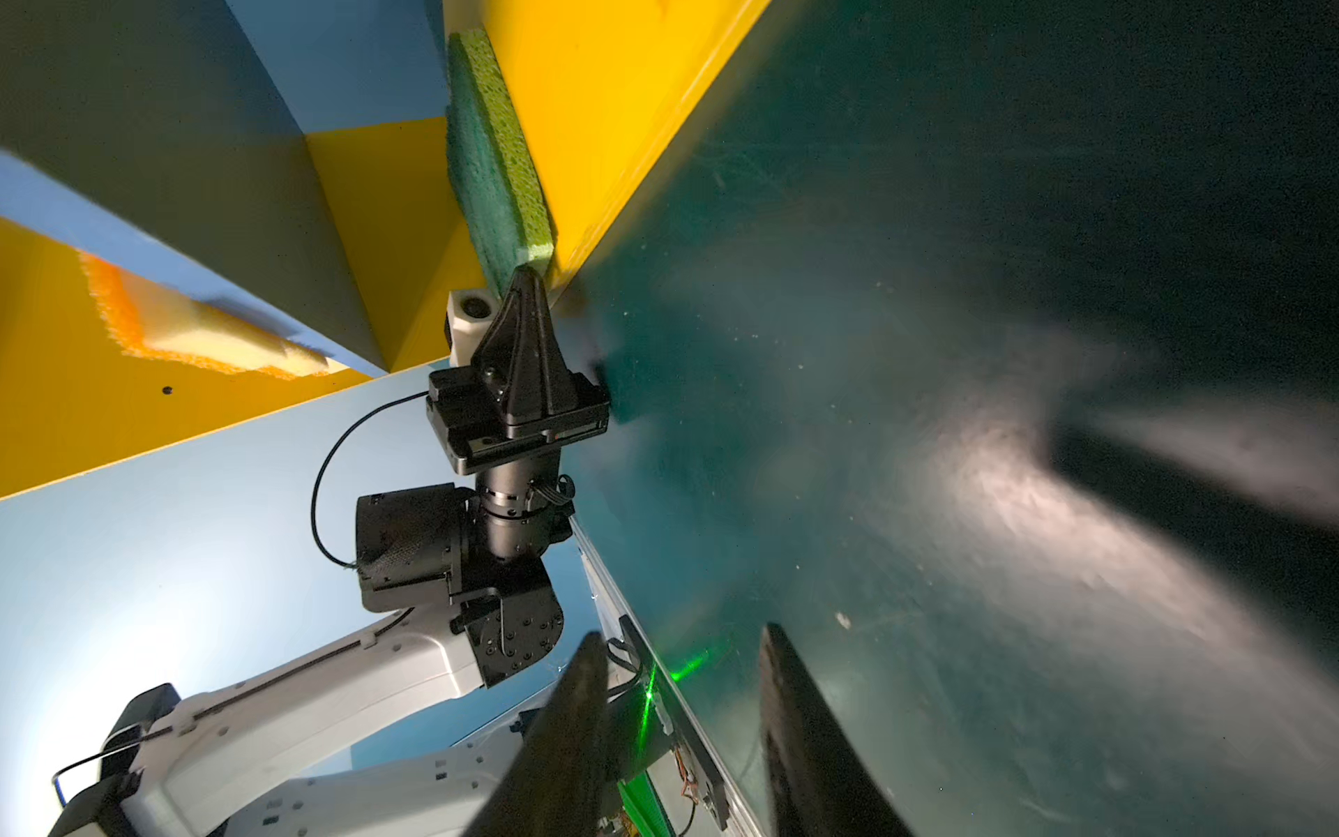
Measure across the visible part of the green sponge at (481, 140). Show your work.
Real size ≈ 12.3 cm
Edge pixels: (448, 40), (522, 264)
Apparent size = √((522 − 448)² + (264 − 40)²) = 236 px
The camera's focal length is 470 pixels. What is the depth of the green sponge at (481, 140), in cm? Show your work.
Distance from the camera = focal length × real size ÷ apparent size = 470 × 12.3 ÷ 236 = 24.5 cm
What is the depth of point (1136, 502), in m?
0.072
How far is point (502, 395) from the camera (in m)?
0.265
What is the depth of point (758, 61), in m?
0.110
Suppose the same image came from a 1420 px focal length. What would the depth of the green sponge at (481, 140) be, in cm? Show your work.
Distance from the camera = focal length × real size ÷ apparent size = 1420 × 12.3 ÷ 236 = 74.0 cm
